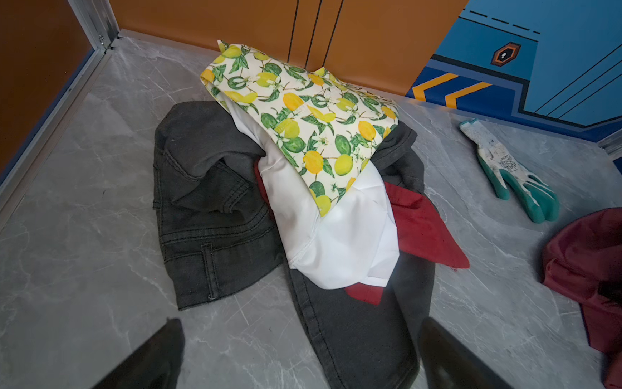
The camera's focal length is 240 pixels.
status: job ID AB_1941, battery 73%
What is the depth value of point column 57, row 69? Give it in cm. -> About 36.3 cm.
Point column 284, row 105 and the white-and-teal work glove at column 506, row 165: distance? Give it in cm. -> That's roughly 47.7 cm.
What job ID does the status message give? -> The job ID is AB_1941.
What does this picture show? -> A pile of fabric items, including dark jeans and white, red and lemon-patterned cloths, lies on a grey marbled surface, with a work glove and a dark red cloth off to the right.
Does point column 83, row 335 appear closer to the camera than the white-and-teal work glove at column 506, row 165 in this picture? Return a boolean. -> true
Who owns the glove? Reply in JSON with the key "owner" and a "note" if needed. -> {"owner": null, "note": "The photo can't show who owns the glove."}
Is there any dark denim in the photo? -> Yes, there is.
